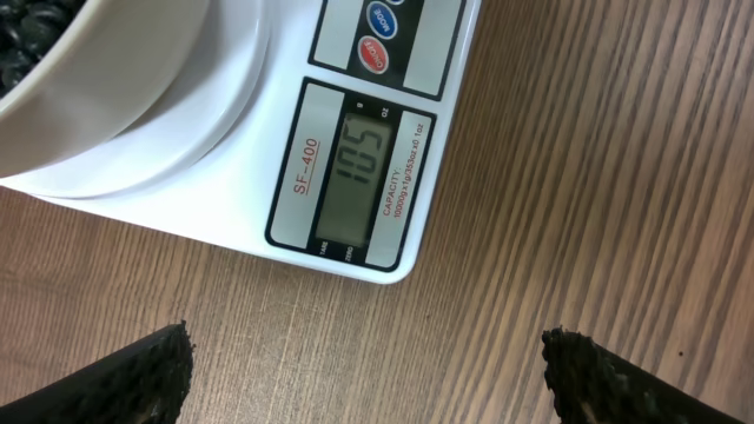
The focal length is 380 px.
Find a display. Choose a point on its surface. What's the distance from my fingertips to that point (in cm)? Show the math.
Where the fingertips would meet: pixel (374, 348), depth ~ 9.5 cm
Display: pixel (365, 133), depth ~ 15.4 cm
Forward = object depth - fingertip depth = 15.4 - 9.5 = 5.9 cm
Right of the fingertips ~ -0.4 cm
Down from the fingertips ~ -6.6 cm
Straight-line distance = sqrt(forward**2 + right**2 + down**2) = sqrt(5.9**2 + (-0.4)**2 + (-6.6)**2) = 8.9 cm
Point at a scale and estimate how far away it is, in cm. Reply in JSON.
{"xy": [276, 163], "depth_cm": 15.0}
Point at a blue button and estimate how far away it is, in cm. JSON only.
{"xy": [381, 17], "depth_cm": 15.2}
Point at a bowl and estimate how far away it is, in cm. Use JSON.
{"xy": [108, 68], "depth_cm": 8.0}
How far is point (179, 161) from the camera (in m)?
0.140
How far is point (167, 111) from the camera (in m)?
0.137
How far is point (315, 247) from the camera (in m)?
0.154
